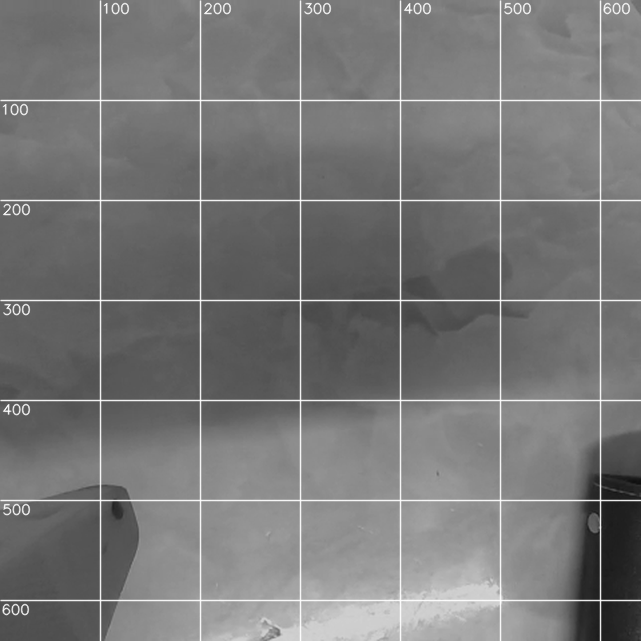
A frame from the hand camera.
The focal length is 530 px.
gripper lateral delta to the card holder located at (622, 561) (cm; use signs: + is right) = +7.5
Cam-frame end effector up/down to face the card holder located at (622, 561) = down
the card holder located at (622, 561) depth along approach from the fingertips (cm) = 5.2
